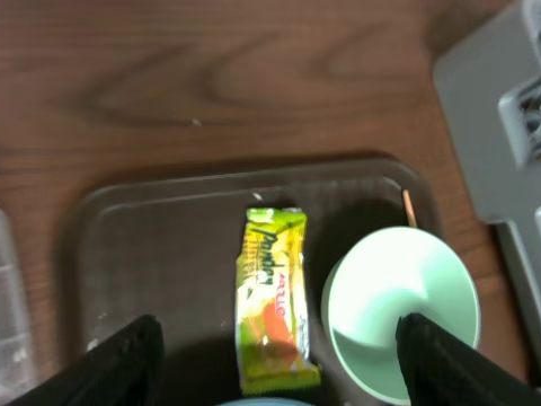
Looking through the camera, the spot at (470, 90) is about 31 cm away.
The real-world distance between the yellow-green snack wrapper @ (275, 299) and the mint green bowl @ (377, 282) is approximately 9 cm.
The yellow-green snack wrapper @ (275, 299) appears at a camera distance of 27 cm.
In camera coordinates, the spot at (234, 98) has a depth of 31 cm.
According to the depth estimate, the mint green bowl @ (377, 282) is 30 cm from the camera.
